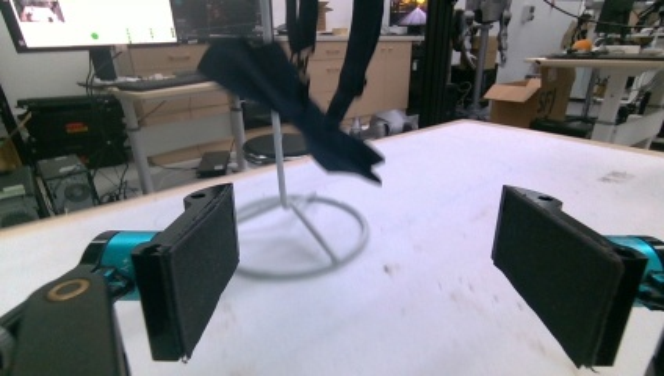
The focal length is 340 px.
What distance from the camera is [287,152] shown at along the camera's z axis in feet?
4.24

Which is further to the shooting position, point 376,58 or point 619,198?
point 376,58

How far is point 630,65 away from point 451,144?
154.2cm

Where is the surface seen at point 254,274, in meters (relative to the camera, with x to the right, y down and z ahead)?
(-0.057, 0.064, 0.249)

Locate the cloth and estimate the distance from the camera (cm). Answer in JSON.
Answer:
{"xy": [298, 86], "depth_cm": 16.6}

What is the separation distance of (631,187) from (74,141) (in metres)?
2.80

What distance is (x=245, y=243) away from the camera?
0.29 metres

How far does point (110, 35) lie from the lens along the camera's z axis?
4.573 ft

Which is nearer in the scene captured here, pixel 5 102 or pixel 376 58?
pixel 5 102

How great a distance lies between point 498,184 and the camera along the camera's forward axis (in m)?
0.40

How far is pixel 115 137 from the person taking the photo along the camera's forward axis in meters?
2.36

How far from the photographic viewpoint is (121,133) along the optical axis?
2.37 metres

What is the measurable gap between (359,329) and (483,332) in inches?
2.84

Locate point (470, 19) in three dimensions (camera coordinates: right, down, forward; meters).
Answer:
(1.282, -1.562, 3.132)

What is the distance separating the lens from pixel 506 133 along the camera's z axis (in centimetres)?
61.0

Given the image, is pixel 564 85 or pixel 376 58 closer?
pixel 564 85

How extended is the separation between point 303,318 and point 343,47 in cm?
315.0

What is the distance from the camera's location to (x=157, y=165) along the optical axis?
2.52 metres
